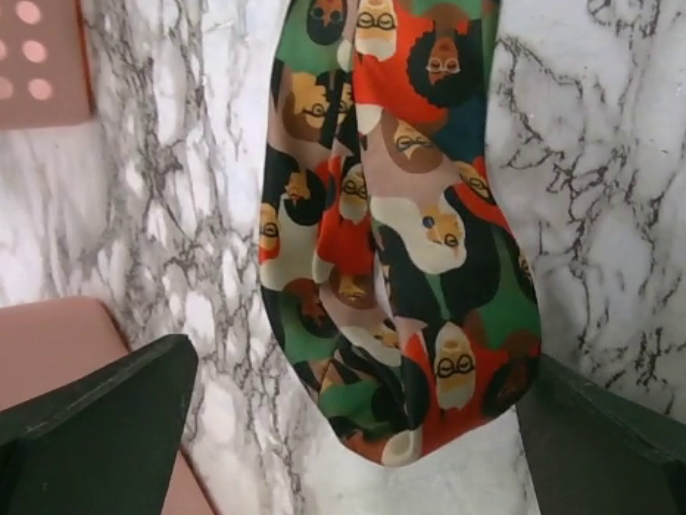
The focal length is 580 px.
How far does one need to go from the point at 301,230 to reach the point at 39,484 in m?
0.093

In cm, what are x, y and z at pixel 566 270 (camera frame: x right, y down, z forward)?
(5.4, 0.3, 13.8)

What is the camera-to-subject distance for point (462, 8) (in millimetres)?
136

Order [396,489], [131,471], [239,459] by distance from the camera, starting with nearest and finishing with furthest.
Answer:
1. [131,471]
2. [396,489]
3. [239,459]

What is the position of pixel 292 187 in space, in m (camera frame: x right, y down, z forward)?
(-0.014, -0.019, 0.158)

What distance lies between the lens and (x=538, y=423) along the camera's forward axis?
12.2cm

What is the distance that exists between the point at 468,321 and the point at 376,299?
0.046m

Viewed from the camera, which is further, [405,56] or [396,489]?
[396,489]

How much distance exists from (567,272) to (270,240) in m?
0.078

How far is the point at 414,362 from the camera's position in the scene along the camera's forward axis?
0.379 ft

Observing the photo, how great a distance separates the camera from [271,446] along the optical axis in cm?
23.4

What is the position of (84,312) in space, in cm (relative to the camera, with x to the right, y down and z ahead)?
(-12.9, 2.8, 29.2)

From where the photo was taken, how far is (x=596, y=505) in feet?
0.289

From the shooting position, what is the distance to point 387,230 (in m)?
0.121

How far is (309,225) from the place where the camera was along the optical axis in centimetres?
16.0

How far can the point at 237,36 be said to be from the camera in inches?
7.84

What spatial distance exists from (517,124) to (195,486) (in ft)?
0.735

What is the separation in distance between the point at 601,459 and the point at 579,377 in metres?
0.028

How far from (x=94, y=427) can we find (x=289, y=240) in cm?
7.5

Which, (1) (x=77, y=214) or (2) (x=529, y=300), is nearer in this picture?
(2) (x=529, y=300)

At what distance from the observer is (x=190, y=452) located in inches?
11.01

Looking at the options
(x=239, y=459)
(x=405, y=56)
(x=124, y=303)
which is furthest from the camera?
(x=124, y=303)

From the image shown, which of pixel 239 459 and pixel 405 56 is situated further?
pixel 239 459
